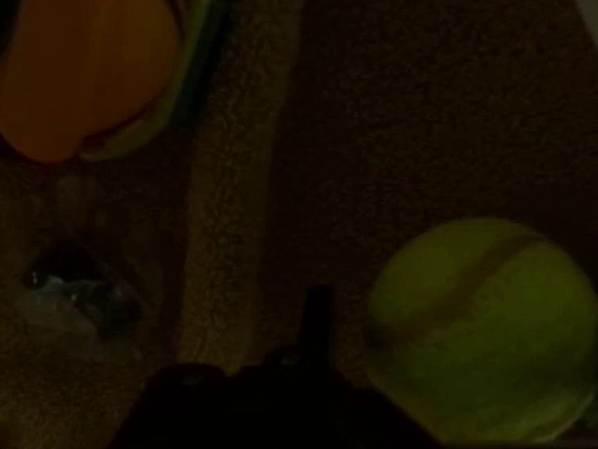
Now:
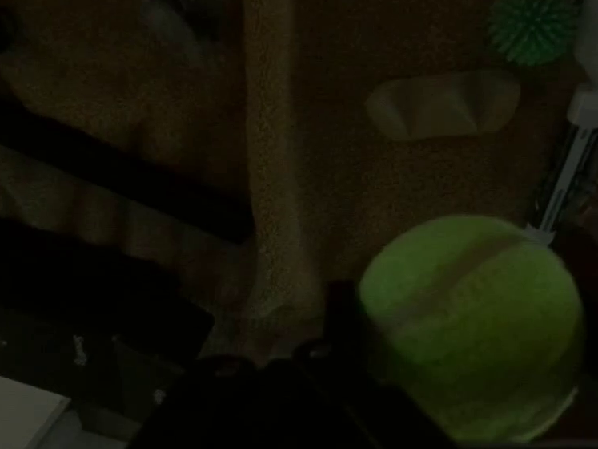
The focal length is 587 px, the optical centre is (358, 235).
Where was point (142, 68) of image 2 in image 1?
[7, 354]
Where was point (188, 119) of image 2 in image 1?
[74, 430]
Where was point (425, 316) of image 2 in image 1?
moved
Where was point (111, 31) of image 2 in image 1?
out of view
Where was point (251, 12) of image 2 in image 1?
[192, 325]
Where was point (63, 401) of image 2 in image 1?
out of view
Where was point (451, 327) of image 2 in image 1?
moved
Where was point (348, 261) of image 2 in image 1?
out of view
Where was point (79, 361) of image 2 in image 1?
out of view
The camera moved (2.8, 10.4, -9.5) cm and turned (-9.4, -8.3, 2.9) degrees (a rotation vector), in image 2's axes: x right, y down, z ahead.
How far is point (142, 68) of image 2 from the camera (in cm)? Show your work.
Same point in image 1: (7, 354)
Lens distortion: small
Corrected for the turn = (7, 354) rotated by (9.4, 8.3, -2.9) degrees = (123, 265)
Parallax in y = 265 − 68 = 197 px
Pixels from centre = 265 − 235 = 30 px
Depth = (focal length × move down − pixels from centre × move ahead) ÷ parallax = (587 × 10.4 − 30 × (-9.5)) ÷ 197 = (6104.8 − (-285)) ÷ 197 = 6389.8 ÷ 197 = 32.4 cm
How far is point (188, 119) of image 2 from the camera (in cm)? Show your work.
Same point in image 1: (74, 430)
Lens distortion: small
Corrected for the turn = (74, 430) rotated by (9.4, 8.3, -2.9) degrees = (188, 331)
Parallax in y = 331 − 119 = 212 px
Pixels from centre = 331 − 235 = 96 px
Depth = (focal length × move down − pixels from centre × move ahead) ÷ parallax = (587 × 10.4 − 96 × (-9.5)) ÷ 212 = (6104.8 − (-912)) ÷ 212 = 7016.8 ÷ 212 = 33.1 cm
